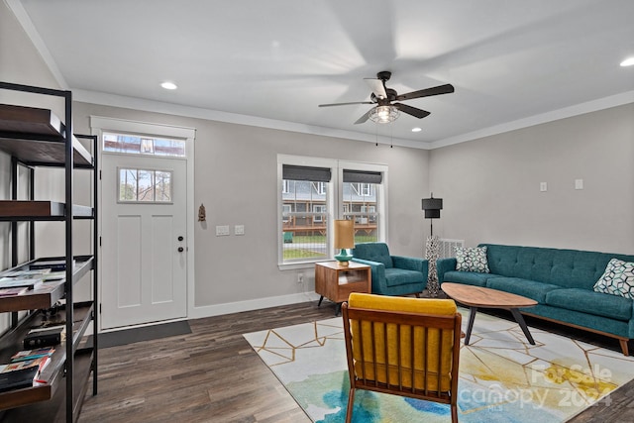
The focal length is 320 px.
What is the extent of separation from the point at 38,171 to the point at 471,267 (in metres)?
5.16

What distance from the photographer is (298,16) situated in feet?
7.47

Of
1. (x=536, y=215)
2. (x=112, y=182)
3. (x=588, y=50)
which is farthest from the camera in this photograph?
(x=536, y=215)

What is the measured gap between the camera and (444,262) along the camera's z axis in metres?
4.87

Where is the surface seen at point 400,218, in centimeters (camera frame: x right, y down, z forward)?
(153, 13, 581)

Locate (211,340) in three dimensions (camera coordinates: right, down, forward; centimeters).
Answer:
(-112, 137, 338)

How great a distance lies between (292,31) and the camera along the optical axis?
245cm

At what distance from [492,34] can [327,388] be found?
3025 millimetres

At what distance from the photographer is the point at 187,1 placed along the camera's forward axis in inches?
83.0

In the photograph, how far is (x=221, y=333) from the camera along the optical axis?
11.7ft

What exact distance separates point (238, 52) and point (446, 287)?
3318 mm

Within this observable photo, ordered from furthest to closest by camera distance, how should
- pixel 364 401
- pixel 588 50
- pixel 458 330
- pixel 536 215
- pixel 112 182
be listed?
pixel 536 215 → pixel 112 182 → pixel 588 50 → pixel 364 401 → pixel 458 330

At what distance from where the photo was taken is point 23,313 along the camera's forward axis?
86.9 inches

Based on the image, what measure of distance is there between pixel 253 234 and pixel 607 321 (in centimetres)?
406

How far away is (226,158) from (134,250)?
62.8 inches

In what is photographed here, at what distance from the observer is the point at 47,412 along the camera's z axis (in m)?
1.74

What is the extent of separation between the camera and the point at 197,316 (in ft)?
13.4

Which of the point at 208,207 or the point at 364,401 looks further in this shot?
the point at 208,207

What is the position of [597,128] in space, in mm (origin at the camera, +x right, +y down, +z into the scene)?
(3473, -1029, 3938)

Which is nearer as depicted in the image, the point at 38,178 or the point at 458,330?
the point at 458,330

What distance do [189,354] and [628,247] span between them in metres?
4.97

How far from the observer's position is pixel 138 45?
2639 millimetres

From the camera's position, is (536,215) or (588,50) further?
(536,215)
